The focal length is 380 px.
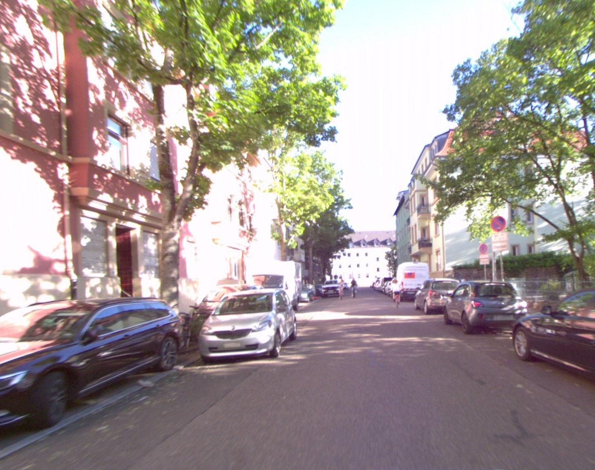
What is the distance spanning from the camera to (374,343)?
30.8 ft

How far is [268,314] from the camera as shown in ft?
28.7

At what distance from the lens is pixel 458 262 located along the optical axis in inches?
1155

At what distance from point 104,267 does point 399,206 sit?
166 ft

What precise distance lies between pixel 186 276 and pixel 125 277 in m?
3.64

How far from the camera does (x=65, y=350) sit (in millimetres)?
5537

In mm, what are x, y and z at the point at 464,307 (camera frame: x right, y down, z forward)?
(4433, 1880, 9183)

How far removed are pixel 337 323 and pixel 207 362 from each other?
7576 millimetres

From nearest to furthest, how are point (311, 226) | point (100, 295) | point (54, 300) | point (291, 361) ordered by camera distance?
point (291, 361) → point (54, 300) → point (100, 295) → point (311, 226)

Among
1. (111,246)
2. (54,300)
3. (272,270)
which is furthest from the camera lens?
(272,270)

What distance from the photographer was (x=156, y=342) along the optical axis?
747cm

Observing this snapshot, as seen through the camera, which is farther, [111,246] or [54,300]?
[111,246]

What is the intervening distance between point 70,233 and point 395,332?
31.0 feet

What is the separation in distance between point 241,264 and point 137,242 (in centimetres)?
1140

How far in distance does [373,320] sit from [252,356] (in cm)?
819

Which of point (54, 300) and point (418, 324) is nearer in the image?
point (54, 300)

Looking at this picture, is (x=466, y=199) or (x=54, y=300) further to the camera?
(x=466, y=199)

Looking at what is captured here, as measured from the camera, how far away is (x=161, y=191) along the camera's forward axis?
1048cm

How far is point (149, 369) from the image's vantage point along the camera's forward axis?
779 centimetres

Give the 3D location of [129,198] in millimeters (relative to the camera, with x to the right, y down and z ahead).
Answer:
(-5072, -1061, 13595)

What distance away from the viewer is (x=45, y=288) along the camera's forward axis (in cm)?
1055

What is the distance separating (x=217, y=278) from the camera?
22103mm

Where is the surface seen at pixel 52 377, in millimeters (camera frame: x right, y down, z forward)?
(-2872, 1761, 5084)
